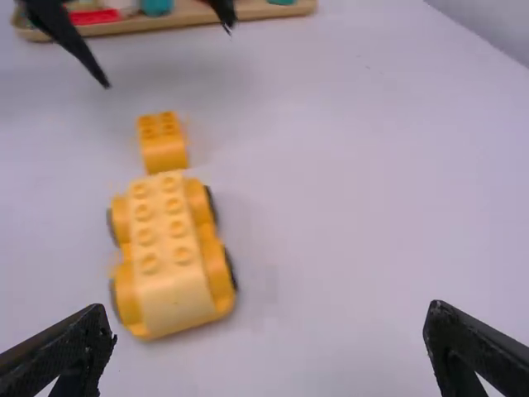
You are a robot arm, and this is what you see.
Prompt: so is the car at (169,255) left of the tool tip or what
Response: Yep.

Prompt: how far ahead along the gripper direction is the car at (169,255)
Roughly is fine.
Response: Around 0.06 metres forward.

